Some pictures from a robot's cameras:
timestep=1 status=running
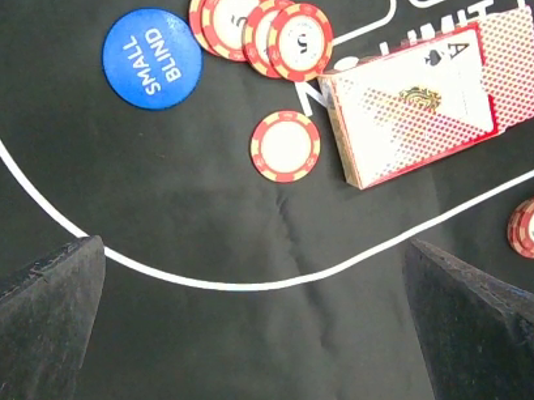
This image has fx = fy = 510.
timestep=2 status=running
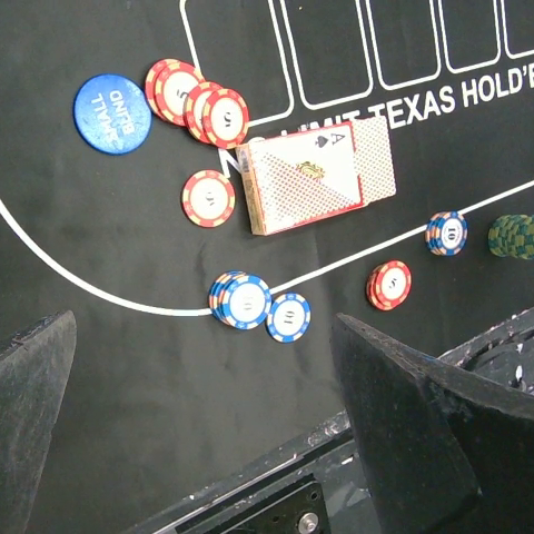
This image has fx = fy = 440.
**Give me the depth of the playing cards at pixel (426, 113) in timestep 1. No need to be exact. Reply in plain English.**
Roughly 28 centimeters from the viewpoint.

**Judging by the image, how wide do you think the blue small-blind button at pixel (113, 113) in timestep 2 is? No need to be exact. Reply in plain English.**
5 centimeters

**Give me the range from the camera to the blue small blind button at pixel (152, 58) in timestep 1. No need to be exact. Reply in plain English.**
Roughly 26 centimeters.

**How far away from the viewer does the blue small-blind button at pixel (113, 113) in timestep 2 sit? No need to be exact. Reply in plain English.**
It's roughly 28 centimeters from the lens.

